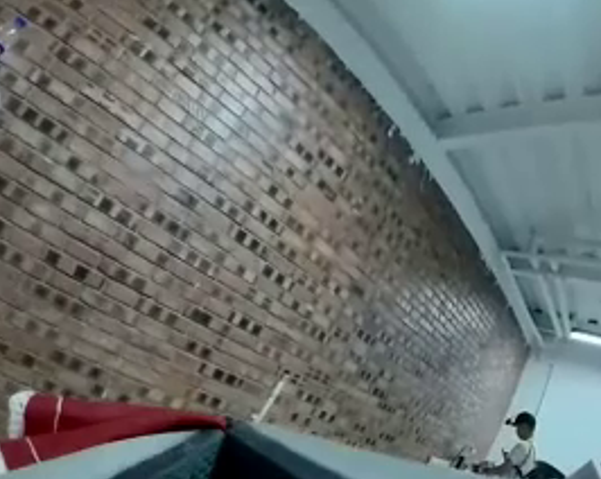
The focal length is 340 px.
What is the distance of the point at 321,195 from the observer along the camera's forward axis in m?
1.62

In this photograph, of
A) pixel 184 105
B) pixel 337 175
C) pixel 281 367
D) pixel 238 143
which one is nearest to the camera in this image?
pixel 184 105

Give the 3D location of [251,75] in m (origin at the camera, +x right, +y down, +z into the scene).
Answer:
(-0.183, -0.687, 1.355)

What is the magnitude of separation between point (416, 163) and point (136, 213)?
5.519ft

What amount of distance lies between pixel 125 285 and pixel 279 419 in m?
1.01

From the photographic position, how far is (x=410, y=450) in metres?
2.40

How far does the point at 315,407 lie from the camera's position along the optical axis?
1.69m

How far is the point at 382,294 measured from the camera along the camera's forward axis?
6.430ft

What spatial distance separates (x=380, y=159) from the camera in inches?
74.12

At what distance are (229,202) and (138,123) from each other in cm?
45.3

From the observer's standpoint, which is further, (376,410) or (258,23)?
(376,410)

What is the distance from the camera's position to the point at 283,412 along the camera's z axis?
1.56m

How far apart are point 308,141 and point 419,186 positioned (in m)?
0.91

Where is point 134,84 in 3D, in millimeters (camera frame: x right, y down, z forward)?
(-560, -559, 1055)

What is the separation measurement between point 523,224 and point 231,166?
2.77 m

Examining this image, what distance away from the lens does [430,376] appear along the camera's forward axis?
242.8 centimetres

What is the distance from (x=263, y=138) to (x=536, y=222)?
2.61 meters

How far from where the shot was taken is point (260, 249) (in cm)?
142.1

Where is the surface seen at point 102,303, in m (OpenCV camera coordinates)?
(-0.667, 0.219, 1.019)

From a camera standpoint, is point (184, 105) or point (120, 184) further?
point (184, 105)

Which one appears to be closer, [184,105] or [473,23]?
[184,105]

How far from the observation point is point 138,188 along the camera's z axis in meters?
1.09

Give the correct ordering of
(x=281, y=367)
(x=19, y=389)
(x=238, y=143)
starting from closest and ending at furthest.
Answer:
(x=19, y=389), (x=238, y=143), (x=281, y=367)
